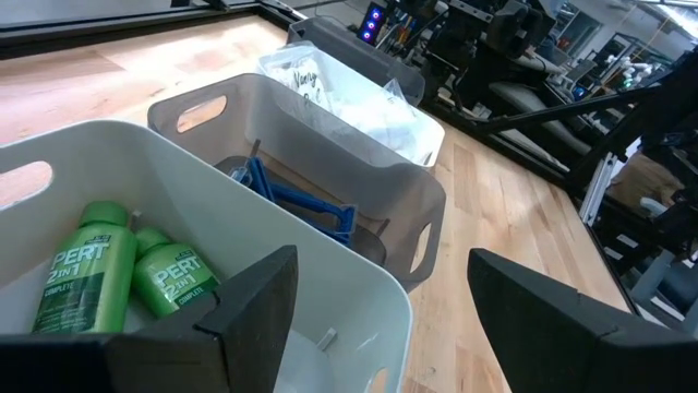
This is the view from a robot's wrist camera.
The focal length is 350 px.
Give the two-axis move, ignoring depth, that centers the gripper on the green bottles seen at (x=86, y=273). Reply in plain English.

The alignment correction needed for the green bottles seen at (x=86, y=273) in the gripper frame is 154 mm to the left and 47 mm down.

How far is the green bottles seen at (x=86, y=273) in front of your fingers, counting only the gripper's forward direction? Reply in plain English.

For the fingertips to be even with the green bottles seen at (x=86, y=273), the arm must advance 67 mm.

